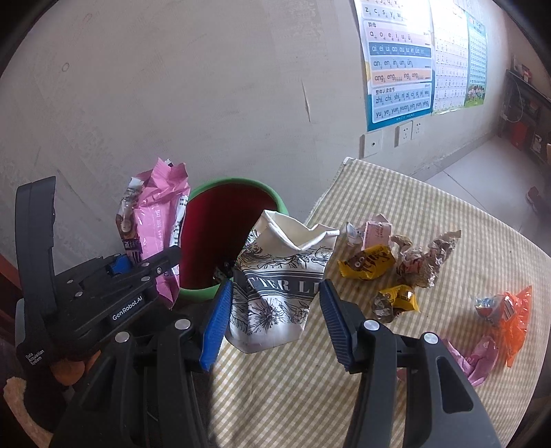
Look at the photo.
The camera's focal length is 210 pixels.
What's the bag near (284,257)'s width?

approximately 50 mm

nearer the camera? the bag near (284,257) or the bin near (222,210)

the bag

